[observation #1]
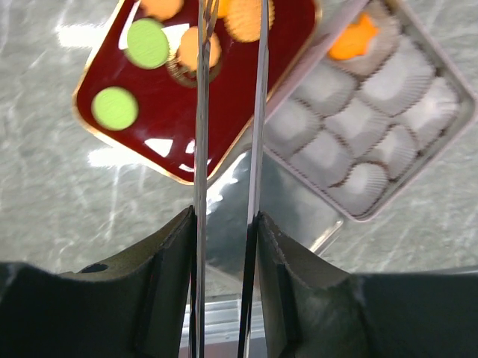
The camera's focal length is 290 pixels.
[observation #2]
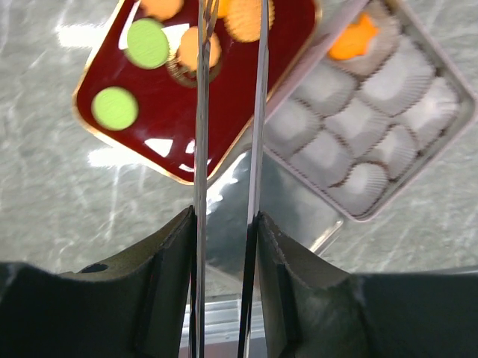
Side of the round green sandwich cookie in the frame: left.
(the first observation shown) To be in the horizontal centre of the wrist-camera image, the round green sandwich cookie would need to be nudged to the right.
